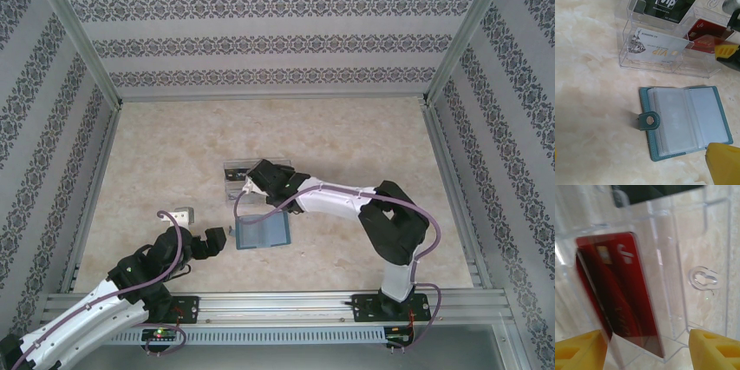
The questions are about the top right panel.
How wide should I open the fingers to get around the teal card holder at (686, 120) in cm? Leave out the unit. -> 10.0
Estimate the camera's range to the white VIP card at (657, 48). Give it in cm. Leave out the unit. -> 22.2
